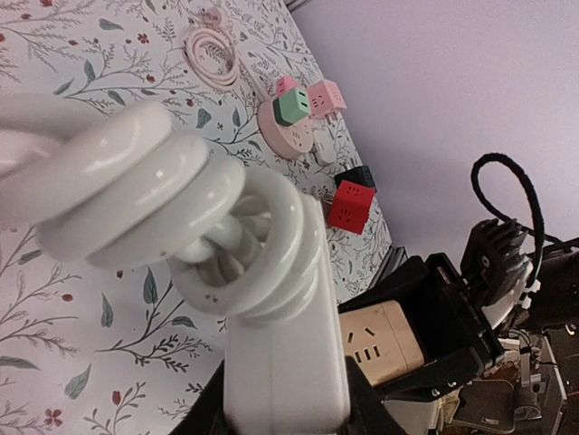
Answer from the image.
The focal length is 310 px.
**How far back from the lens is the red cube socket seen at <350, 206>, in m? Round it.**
0.47 metres

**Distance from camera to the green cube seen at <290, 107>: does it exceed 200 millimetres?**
yep

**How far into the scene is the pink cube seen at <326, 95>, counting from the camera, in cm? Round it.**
53 centimetres

